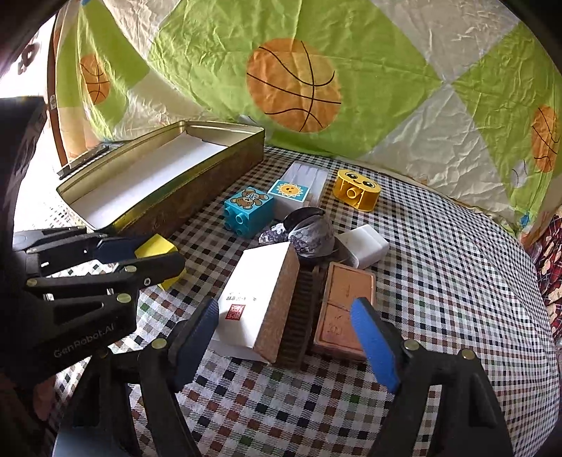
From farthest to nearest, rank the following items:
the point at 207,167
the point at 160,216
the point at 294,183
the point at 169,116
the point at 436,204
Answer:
the point at 169,116 → the point at 436,204 → the point at 294,183 → the point at 207,167 → the point at 160,216

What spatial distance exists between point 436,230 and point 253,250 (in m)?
0.26

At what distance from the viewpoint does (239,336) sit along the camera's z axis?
99 millimetres

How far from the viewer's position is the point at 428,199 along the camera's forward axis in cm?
31.3

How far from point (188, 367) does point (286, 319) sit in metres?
0.08

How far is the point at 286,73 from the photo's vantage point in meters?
0.27

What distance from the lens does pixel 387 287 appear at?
0.576 feet

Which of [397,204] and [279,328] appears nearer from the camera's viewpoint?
[279,328]

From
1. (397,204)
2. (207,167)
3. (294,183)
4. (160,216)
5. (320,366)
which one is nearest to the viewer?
(320,366)

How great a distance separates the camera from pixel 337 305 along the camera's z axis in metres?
0.14

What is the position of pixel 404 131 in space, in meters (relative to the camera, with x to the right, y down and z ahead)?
(0.196, -0.158, 0.282)

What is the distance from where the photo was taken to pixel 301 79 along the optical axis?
0.27 metres

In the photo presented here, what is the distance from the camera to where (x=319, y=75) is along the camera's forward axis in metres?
0.26

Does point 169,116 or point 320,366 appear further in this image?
point 169,116

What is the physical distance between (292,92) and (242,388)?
360 millimetres

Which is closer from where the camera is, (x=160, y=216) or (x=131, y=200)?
(x=160, y=216)

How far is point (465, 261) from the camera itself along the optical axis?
21.1cm

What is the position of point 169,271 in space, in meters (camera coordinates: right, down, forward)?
(-0.072, 0.027, 0.126)

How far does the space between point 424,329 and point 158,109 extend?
22.05 inches

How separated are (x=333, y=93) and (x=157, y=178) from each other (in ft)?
0.94

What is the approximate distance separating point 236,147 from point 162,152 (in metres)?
0.18

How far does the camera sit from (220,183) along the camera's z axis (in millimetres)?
252

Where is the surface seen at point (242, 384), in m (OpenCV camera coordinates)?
(-0.024, 0.095, 0.107)
